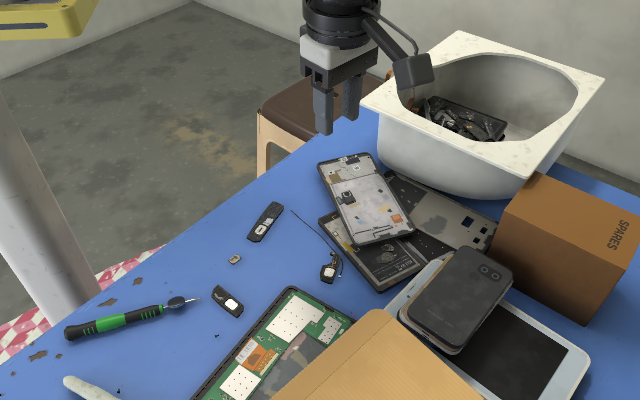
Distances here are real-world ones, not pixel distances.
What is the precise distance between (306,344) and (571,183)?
0.440m

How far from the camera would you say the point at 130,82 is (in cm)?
228.2

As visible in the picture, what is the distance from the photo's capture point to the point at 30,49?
7.658 ft

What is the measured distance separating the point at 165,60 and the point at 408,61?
7.469 feet

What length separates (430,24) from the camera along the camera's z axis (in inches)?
79.23

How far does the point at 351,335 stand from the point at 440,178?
0.291 m

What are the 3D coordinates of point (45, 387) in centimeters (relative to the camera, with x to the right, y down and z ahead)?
(-26.2, 17.9, 47.4)

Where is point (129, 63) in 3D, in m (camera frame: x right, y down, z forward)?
(-0.923, -0.662, 2.405)

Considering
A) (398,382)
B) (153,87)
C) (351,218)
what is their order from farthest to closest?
1. (153,87)
2. (351,218)
3. (398,382)

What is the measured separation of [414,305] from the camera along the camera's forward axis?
47.0 cm

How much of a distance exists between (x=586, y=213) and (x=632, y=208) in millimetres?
202

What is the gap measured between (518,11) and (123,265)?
1590mm

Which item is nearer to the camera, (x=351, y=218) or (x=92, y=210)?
(x=351, y=218)

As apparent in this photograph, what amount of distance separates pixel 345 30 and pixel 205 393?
353 millimetres

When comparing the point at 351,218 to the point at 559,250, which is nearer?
the point at 559,250

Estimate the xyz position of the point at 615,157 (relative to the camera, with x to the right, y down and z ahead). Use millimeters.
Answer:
(1085, -156, 1821)

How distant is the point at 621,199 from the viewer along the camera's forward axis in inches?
26.15

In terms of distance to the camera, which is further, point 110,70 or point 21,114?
point 110,70

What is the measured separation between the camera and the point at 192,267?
577mm

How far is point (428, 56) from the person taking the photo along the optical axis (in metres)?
0.393

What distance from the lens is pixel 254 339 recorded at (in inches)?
19.87

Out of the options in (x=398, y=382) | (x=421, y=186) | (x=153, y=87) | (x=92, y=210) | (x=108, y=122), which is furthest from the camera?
(x=153, y=87)

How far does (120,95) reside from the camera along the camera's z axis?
2.204 m
